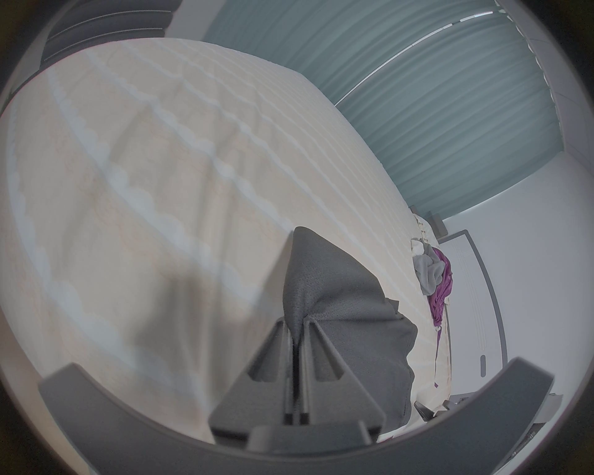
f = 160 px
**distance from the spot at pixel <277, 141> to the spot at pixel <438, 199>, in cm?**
200.5 centimeters

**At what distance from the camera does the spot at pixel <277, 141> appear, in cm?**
21.6 centimeters

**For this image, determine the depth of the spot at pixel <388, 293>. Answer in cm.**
27.4 centimeters

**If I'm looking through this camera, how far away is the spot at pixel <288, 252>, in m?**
0.152 meters

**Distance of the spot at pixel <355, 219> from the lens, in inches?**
11.3 inches

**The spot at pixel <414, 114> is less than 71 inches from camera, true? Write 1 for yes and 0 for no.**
1

